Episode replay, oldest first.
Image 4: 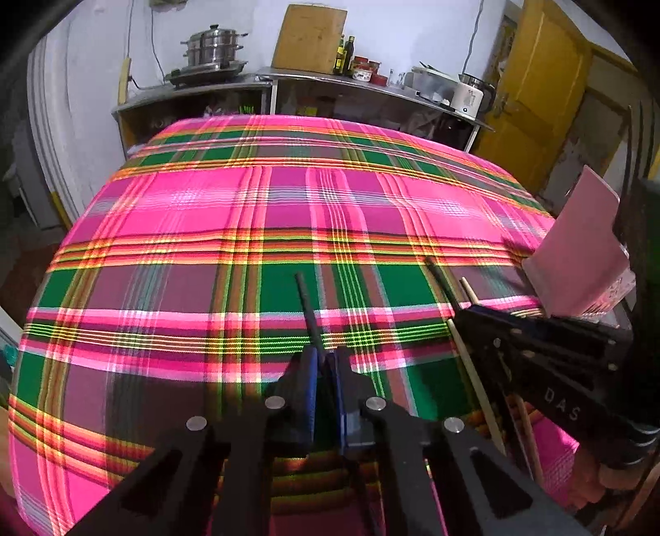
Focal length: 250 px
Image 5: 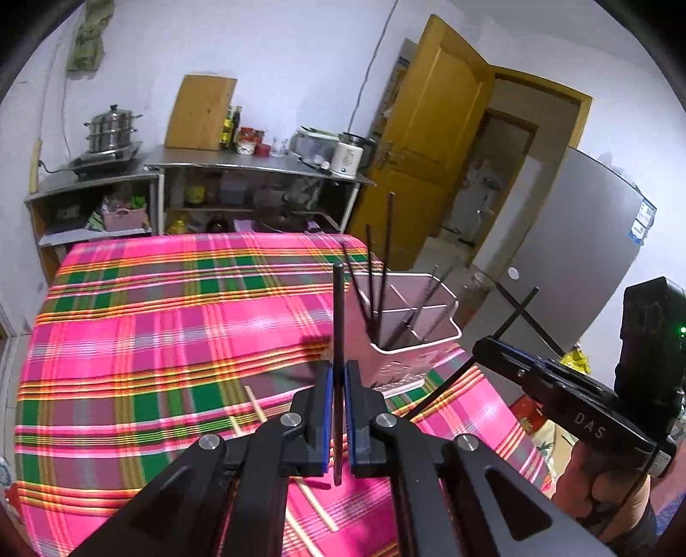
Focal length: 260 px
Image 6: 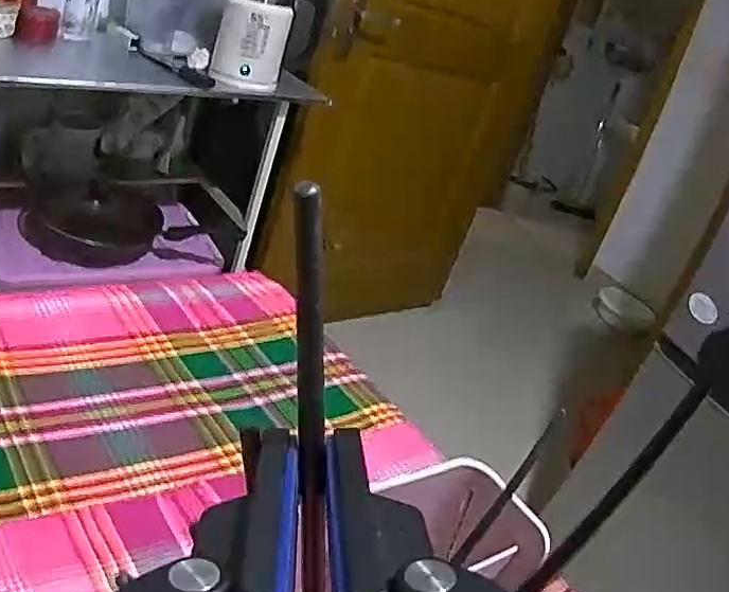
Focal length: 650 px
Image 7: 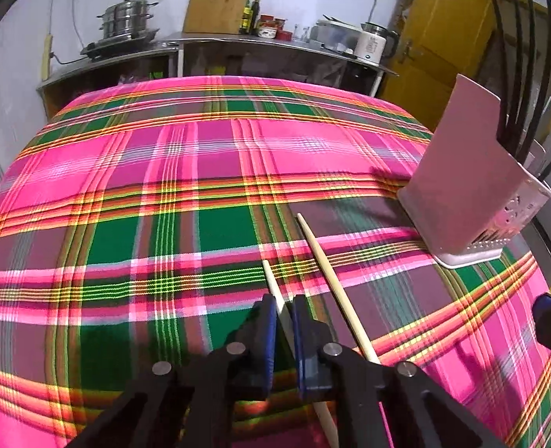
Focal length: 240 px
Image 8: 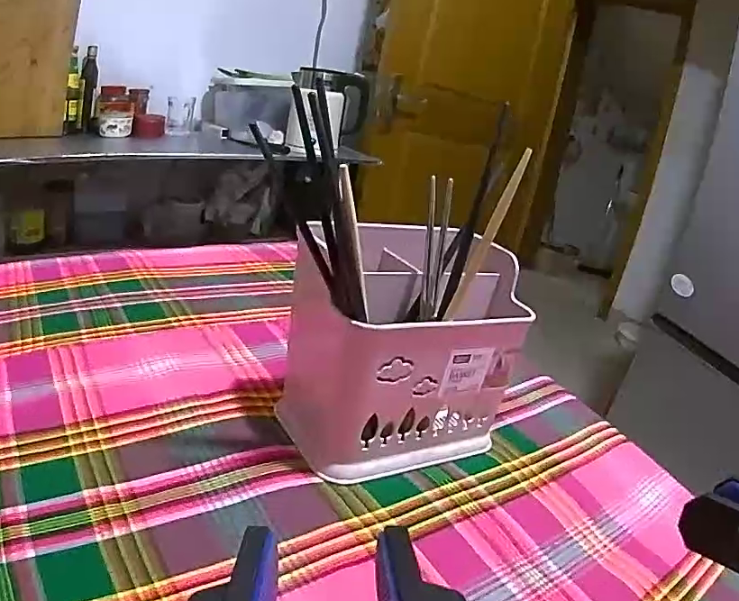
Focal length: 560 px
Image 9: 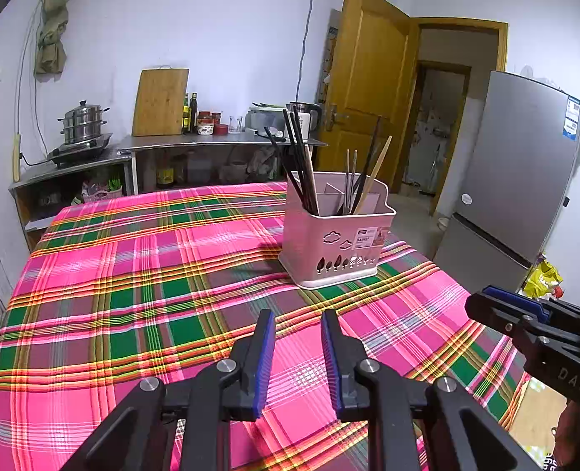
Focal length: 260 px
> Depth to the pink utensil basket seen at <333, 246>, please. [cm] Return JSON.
{"answer_cm": 33.7}
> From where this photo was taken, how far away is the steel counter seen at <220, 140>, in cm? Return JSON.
{"answer_cm": 128.3}
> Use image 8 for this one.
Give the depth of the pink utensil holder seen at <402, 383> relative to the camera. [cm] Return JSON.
{"answer_cm": 33.1}
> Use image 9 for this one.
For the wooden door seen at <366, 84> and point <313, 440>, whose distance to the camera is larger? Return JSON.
{"answer": "wooden door seen at <366, 84>"}
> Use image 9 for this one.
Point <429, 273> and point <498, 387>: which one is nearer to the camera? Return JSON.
{"answer": "point <498, 387>"}
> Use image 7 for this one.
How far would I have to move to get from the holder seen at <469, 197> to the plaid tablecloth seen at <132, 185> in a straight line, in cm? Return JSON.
{"answer_cm": 26.1}
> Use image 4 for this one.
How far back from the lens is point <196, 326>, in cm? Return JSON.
{"answer_cm": 12.6}
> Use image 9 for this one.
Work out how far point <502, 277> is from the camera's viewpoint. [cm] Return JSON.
{"answer_cm": 84.8}
